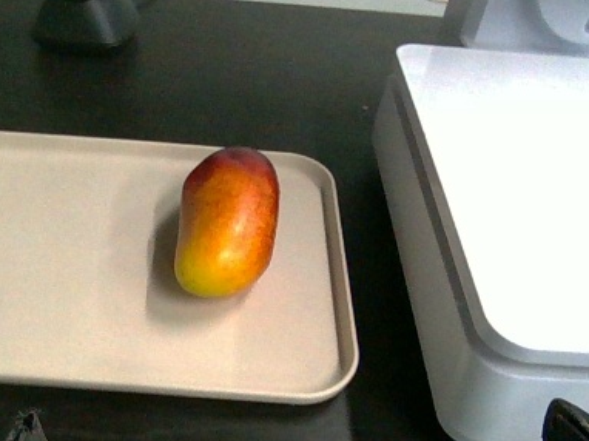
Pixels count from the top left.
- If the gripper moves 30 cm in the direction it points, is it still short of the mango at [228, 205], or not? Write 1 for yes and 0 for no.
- 0
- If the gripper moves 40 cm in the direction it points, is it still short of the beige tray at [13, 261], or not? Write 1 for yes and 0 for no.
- 0
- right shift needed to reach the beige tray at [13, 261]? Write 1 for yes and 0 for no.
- 0
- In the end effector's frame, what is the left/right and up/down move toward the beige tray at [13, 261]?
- left 14.7 cm, then down 11.6 cm
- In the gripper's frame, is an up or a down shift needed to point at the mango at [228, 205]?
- down
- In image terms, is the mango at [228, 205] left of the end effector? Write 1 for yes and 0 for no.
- 1
